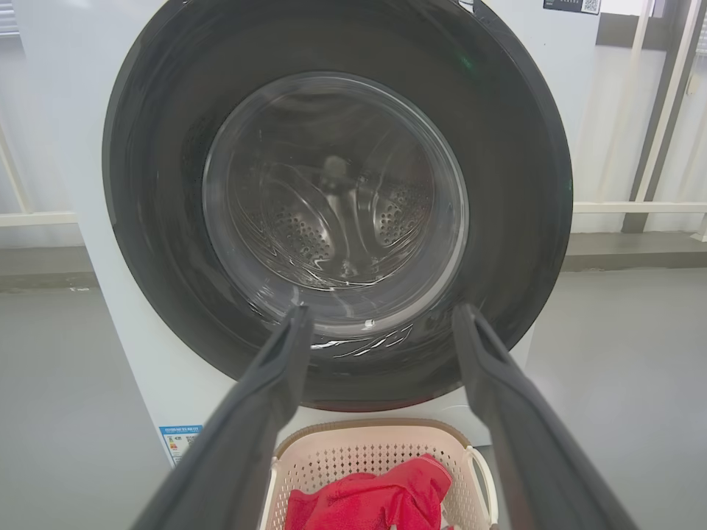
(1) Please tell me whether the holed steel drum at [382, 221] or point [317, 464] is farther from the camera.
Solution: point [317, 464]
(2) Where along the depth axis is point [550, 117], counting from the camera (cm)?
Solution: about 30.1 cm
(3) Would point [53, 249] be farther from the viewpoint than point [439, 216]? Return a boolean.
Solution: true
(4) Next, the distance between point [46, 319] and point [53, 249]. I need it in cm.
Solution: about 36.6 cm
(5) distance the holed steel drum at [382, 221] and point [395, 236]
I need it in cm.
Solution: about 2.5 cm
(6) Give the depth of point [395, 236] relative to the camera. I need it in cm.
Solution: about 46.7 cm
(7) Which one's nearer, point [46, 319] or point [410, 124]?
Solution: point [410, 124]
